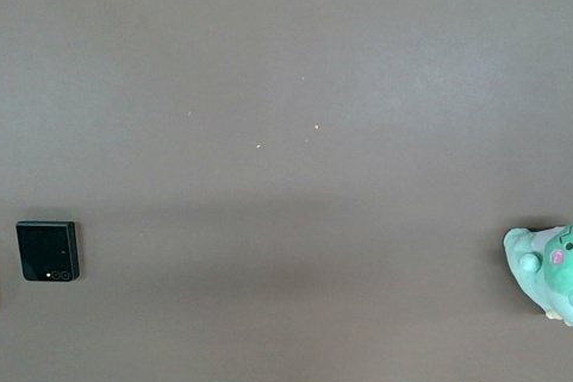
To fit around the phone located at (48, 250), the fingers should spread 78 millimeters.
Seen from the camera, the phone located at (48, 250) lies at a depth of 626 millimeters.
